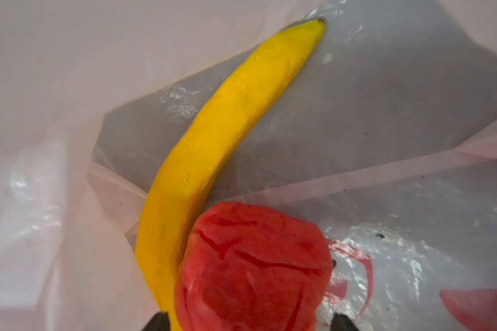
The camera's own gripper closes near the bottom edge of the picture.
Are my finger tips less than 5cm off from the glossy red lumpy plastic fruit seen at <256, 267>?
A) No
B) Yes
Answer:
B
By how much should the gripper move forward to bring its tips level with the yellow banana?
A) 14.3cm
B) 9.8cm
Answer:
B
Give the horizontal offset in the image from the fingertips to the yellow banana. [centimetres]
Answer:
right: 0.6cm
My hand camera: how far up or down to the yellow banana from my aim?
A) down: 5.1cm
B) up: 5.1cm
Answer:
B
